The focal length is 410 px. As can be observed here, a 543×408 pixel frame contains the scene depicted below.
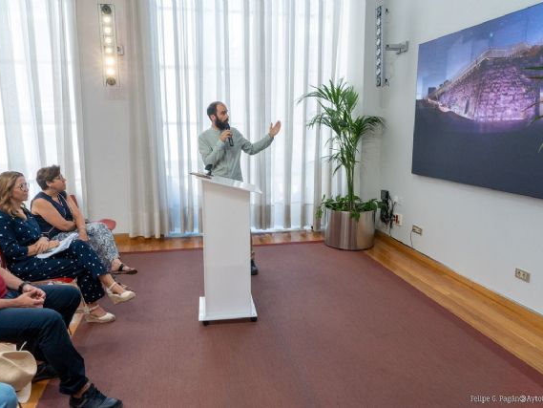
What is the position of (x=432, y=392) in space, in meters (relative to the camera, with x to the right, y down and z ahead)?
(0.83, 0.97, 2.08)

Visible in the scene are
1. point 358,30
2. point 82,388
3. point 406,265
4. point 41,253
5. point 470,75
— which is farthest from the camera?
point 358,30

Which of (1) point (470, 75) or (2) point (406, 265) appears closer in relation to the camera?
(1) point (470, 75)

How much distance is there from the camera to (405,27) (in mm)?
4216

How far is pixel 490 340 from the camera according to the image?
256cm

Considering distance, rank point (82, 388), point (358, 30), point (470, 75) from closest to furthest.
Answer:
point (82, 388), point (470, 75), point (358, 30)

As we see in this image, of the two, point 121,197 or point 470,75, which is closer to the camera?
point 470,75

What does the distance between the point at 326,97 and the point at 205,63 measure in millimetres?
1425

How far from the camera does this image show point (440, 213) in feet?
12.3

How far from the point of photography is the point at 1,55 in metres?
4.15

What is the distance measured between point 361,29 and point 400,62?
0.67 metres

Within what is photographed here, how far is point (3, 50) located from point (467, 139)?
4.52m

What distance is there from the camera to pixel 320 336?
2649 mm

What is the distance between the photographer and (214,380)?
2189 mm

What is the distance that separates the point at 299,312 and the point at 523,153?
6.31ft

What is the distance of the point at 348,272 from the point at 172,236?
7.36 ft

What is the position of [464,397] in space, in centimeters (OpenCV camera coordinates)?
(98, 98, 205)

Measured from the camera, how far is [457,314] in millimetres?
2916

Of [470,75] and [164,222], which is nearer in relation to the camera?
[470,75]

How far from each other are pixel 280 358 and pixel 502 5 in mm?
2918

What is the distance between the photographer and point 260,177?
489 centimetres

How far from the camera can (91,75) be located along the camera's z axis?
4420 millimetres

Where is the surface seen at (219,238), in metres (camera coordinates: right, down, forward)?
(-0.35, 0.23, 2.69)
